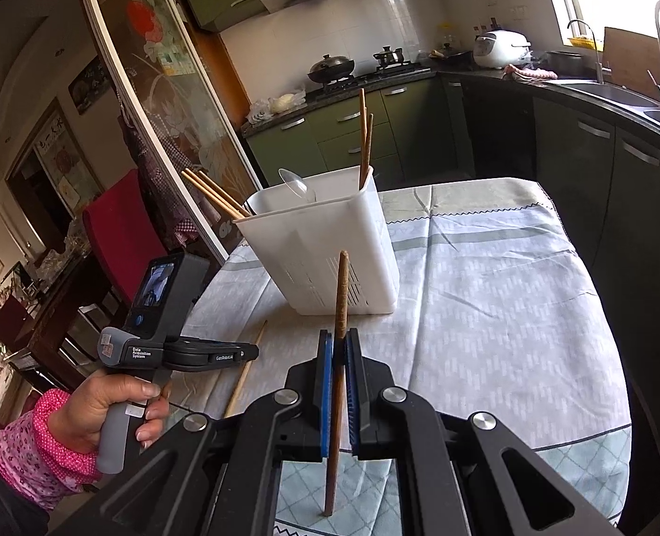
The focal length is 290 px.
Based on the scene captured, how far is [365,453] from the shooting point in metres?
0.066

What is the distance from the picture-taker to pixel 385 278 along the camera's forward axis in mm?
290

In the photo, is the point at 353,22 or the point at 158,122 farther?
the point at 353,22

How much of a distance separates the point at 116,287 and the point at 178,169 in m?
0.500

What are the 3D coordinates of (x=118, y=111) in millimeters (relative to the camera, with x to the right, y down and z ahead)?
(-1914, -1424, 1809)

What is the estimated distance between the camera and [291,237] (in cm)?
27.4

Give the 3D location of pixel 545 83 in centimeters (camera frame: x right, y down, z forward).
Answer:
(74.9, -64.6, 63.9)

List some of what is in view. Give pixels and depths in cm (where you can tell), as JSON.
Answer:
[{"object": "dark chopstick", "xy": [342, 290]}, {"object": "holder", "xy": [322, 262], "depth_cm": 28.8}]

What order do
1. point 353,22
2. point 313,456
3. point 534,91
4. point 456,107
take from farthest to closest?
point 353,22, point 456,107, point 534,91, point 313,456

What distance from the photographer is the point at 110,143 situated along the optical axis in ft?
6.472

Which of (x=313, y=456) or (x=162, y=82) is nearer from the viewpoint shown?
(x=313, y=456)

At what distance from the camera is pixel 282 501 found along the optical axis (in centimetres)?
19.9

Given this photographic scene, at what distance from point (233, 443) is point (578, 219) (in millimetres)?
1118

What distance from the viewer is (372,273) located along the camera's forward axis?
0.926 ft

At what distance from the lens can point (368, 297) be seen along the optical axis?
31.1 cm

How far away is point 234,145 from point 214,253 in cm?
81.6

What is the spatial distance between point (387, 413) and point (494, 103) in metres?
1.381

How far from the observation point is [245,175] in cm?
158.0
